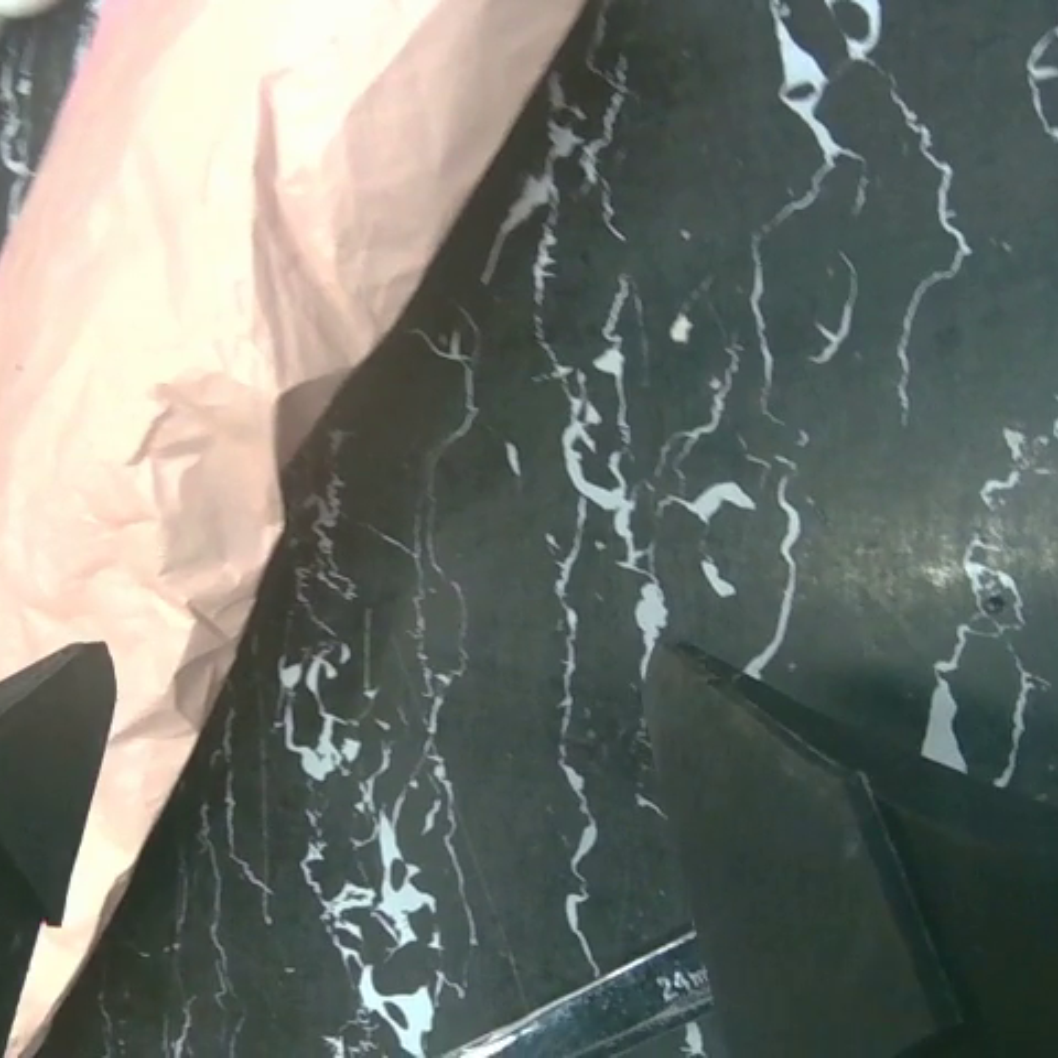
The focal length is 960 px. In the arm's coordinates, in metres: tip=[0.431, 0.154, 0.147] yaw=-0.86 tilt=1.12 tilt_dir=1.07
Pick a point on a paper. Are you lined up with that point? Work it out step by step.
Paper: pixel (281, 126)
Going straight down, the gripper lands at: (661, 660)
Gap right in the picture: about -0.062 m
Gap up in the picture: about 0.133 m
Picture right, in the arm's axes = (cos(yaw), sin(yaw)) = (cos(-0.86), sin(-0.86)) = (0.652, -0.758)
Picture up, in the arm's axes = (-sin(yaw), cos(yaw)) = (0.758, 0.652)
Move = gap right * picture right + gap up * picture up = -0.062 * (0.652, -0.758) + 0.133 * (0.758, 0.652) = (0.060, 0.134) m
Target = tip + move = (0.431, 0.154) + (0.060, 0.134) = (0.491, 0.288) m
Distance to move = sqrt(0.060^2 + 0.134^2) = 0.147 m
Lined up (within 0.02 m)? 0.147 >= 0.02, so no
